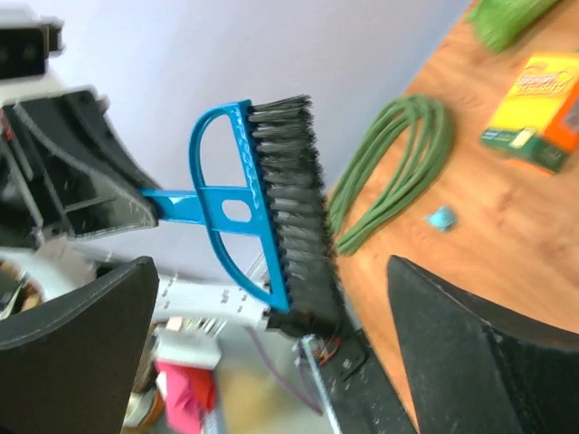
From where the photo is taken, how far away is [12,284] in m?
0.761

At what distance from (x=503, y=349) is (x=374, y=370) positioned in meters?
0.561

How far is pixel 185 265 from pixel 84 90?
678 mm

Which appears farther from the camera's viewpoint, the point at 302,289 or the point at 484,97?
the point at 484,97

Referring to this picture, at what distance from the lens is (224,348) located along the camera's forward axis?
3.191 feet

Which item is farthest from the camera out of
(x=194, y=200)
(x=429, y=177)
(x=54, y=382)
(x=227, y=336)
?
(x=227, y=336)

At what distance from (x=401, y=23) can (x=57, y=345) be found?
2.602 feet

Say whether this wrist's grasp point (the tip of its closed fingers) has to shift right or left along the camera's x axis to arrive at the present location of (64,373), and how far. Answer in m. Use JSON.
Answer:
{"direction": "left", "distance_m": 0.034}

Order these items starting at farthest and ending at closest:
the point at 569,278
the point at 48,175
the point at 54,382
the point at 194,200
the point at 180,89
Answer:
1. the point at 180,89
2. the point at 569,278
3. the point at 48,175
4. the point at 194,200
5. the point at 54,382

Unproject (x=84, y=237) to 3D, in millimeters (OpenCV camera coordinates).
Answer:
(-147, 15, 271)

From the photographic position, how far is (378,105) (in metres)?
0.809

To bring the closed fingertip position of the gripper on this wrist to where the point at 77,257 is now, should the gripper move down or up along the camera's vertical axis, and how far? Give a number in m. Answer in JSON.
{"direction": "down", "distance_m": 0.035}

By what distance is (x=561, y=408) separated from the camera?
0.060 m

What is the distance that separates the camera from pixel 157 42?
63.8 cm

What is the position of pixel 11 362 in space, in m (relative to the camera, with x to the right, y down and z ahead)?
(-0.046, 0.024, 0.062)

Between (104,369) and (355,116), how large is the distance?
77.8 cm

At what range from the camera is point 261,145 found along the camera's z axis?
16.5 centimetres

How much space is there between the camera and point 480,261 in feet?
1.688

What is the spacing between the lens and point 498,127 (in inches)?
18.78

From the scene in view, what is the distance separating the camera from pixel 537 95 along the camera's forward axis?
0.452 metres

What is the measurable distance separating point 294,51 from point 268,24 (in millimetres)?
66

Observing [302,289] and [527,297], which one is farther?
[527,297]

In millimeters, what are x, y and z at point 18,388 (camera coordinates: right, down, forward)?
(-46, 29, 64)

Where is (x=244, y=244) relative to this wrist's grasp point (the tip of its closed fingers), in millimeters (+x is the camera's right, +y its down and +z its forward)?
(-97, 49, 790)

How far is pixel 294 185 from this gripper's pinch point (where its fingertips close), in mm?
37

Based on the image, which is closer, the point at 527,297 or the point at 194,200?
the point at 194,200

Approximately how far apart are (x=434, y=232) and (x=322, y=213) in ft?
1.536
